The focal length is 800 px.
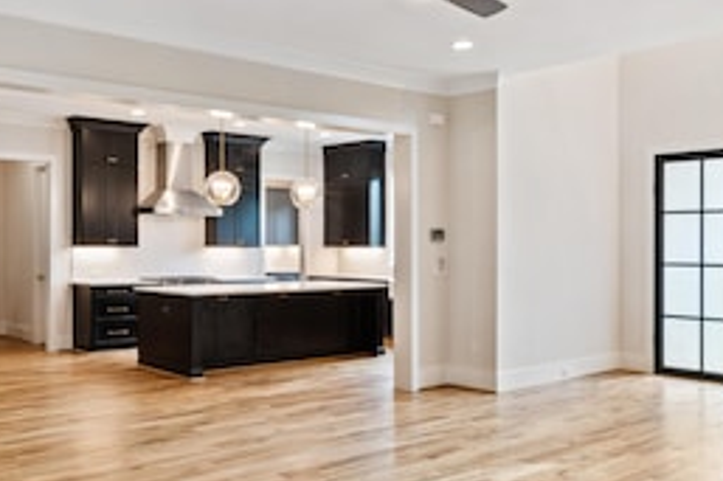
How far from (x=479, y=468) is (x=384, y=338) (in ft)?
18.4

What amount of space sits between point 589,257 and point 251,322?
3.63 meters

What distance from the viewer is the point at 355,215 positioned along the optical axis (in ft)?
39.0

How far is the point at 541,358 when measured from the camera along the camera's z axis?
302 inches

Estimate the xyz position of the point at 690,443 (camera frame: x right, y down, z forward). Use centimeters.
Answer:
(223, 137, 540)

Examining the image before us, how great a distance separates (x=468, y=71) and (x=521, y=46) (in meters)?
0.97

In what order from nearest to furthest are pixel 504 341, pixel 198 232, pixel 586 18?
pixel 586 18 → pixel 504 341 → pixel 198 232

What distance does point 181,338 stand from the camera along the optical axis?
813 centimetres

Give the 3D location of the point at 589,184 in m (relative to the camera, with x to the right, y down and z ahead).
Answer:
(2.38, -0.59, 8.32)

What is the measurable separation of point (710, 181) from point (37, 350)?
8223 millimetres

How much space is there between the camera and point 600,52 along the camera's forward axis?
6239 millimetres

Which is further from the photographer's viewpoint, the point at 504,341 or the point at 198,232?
the point at 198,232

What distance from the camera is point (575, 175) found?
813cm

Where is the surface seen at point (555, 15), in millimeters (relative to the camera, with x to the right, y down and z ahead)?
(1302, -1509, 5335)

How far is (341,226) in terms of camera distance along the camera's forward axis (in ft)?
39.7

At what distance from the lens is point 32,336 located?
35.7 ft

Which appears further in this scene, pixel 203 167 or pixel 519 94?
pixel 203 167

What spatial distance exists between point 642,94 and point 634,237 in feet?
5.03

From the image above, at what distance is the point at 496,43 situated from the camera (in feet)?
20.0

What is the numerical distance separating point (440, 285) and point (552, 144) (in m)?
1.79

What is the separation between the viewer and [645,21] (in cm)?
545

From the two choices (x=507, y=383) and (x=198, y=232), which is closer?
(x=507, y=383)

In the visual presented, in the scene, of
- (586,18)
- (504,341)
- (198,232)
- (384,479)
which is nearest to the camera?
(384,479)
